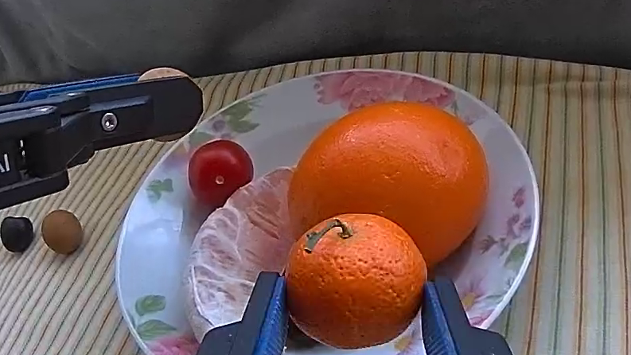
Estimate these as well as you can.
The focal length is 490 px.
Input: Imagine walking toward the camera from a point far beyond both objects along its line of sight. Which would you reach first, the mandarin at pixel column 356, row 279 or the small brown fruit at pixel column 62, row 232?
Output: the small brown fruit
Input: Would moving the gripper leftward in the image take it from the mandarin at pixel column 356, row 279 toward the peeled pomelo segment?
Output: yes
Input: Is the claim 'the mandarin at pixel column 356, row 279 is nearer the camera than the peeled pomelo segment' false?
Output: no
Input: Rotate this picture by 180°. Which side is the small brown fruit at pixel column 62, row 232 on relative to the peeled pomelo segment, right or left?
Output: right
Input: Would a gripper nudging the floral plate at pixel column 514, row 140 straight to the image's closest side edge push it left or right?
Output: right
Input: To drag a cursor across this photo from the mandarin at pixel column 356, row 279 to the dark round fruit at pixel column 17, row 234, which way would you move the mouse, right or left?
Output: left
